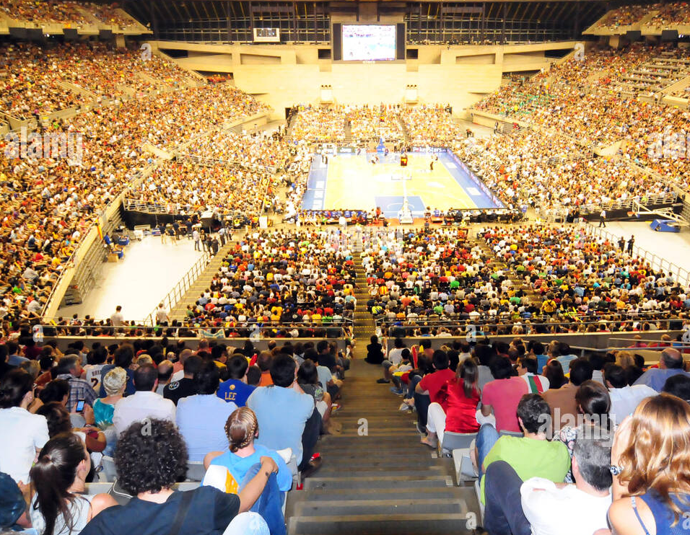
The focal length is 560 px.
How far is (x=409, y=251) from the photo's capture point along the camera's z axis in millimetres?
20938

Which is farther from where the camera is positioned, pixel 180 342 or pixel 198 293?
pixel 198 293

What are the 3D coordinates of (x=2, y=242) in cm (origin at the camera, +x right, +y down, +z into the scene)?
(-1141, -83, 1911)

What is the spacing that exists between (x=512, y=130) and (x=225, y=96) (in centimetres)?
2567

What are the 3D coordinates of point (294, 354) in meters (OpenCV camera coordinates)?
(-0.89, 1.56, 10.03)

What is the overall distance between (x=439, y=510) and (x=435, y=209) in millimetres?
25959

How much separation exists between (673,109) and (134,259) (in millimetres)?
33749

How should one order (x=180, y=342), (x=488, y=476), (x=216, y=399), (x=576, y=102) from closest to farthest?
(x=488, y=476), (x=216, y=399), (x=180, y=342), (x=576, y=102)

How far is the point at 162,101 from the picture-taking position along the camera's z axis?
142 ft

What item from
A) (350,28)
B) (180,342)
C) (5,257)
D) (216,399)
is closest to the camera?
(216,399)

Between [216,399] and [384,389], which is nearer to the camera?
[216,399]

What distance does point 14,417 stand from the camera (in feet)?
14.3

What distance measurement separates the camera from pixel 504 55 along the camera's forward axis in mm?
57562

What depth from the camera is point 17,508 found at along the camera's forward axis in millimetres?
3450

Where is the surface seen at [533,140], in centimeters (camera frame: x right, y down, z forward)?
(1376, -927, 4049)

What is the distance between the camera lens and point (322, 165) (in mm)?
42460

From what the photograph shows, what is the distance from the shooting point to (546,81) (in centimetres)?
5400

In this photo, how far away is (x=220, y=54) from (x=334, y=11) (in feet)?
39.5

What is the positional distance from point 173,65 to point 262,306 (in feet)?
146

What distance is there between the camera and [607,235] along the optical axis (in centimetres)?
2585

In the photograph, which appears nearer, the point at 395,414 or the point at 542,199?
the point at 395,414

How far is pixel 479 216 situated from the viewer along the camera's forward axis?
2853cm

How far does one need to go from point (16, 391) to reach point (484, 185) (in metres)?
33.2
